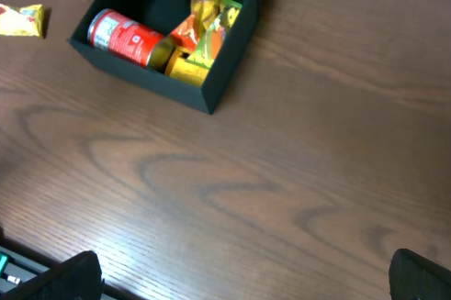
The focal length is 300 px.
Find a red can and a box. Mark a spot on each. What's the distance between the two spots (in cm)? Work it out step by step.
Red can: pixel (119, 36), depth ≈ 39.2 cm
Box: pixel (195, 97), depth ≈ 39.2 cm
Difference across the image ≈ 13.0 cm
Depth difference = 39.2 - 39.2 = 0.0 cm
Straight-line distance = √(difference across the image² + depth difference²) = √(13.0² + 0.0²) = 13.0 cm
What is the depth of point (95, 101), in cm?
44.9
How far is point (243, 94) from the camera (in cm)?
44.4
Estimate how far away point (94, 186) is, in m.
0.420
